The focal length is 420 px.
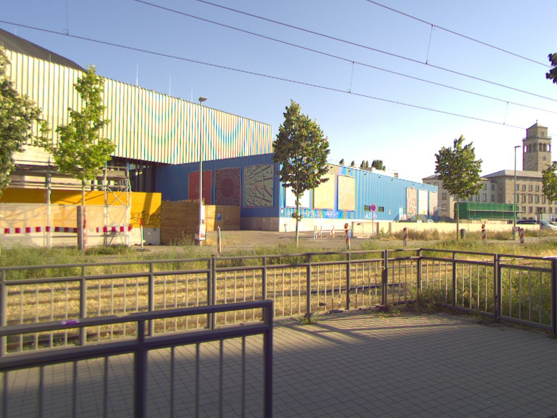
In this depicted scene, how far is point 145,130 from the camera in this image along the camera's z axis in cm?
5469

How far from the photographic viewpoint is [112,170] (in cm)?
2264

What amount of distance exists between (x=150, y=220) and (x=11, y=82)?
47.3 ft

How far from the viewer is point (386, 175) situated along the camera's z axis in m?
64.7

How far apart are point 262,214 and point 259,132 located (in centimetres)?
2869

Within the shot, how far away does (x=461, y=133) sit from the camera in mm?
21710

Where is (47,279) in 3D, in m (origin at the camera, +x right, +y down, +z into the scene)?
(-5.25, 1.55, 9.83)

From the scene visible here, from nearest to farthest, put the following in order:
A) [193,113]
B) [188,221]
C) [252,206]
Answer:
[188,221] → [252,206] → [193,113]

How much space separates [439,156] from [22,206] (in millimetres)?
21981

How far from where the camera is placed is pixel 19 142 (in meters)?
12.4

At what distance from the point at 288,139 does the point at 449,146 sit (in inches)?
368

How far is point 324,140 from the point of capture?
16641mm

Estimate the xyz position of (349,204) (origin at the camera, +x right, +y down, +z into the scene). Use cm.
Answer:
(964, -61, 5596)

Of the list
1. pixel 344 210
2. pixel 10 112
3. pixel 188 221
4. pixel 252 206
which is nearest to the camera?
pixel 10 112

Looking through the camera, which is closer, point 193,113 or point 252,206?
point 252,206

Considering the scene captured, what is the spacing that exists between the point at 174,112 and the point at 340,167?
2386 cm

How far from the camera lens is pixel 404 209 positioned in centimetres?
7000

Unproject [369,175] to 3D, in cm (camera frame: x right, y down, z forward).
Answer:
(1337, -471, 6051)

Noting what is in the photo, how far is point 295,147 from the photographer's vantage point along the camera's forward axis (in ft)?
57.1

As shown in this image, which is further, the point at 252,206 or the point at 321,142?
the point at 252,206

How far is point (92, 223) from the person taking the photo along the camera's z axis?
24063 millimetres

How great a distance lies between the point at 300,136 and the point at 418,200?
2459 inches

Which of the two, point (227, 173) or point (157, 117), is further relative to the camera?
point (157, 117)
